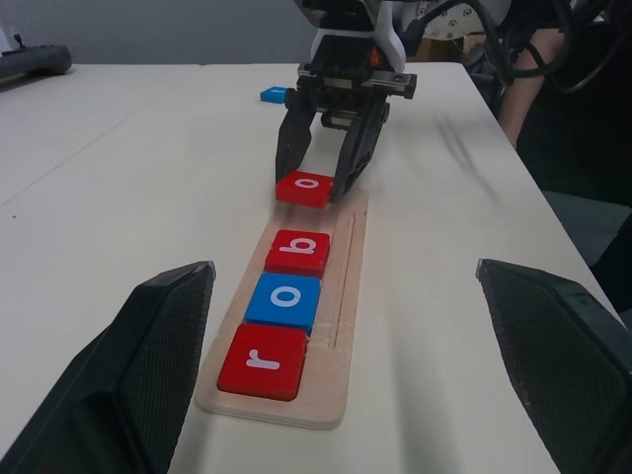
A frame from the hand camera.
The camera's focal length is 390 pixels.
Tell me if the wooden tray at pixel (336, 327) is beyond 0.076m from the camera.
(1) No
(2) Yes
2
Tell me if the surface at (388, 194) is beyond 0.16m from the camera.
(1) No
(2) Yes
2
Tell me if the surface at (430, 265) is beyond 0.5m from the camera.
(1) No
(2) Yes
1
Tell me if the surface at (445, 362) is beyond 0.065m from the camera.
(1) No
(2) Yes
2
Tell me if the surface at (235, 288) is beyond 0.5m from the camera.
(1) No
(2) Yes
1
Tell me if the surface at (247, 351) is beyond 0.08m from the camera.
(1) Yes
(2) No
1
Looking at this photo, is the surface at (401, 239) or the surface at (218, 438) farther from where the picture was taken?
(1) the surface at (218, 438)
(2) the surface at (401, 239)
2
